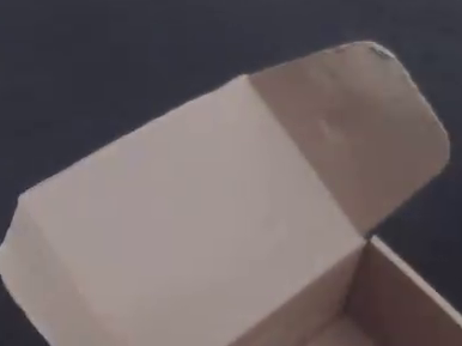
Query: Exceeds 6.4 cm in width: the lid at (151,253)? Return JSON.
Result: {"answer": true}
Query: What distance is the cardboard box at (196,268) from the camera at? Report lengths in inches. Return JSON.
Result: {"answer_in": 14.1}
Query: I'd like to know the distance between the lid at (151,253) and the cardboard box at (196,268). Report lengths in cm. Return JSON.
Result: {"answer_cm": 2.6}
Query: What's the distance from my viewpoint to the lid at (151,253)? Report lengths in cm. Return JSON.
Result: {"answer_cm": 35.2}
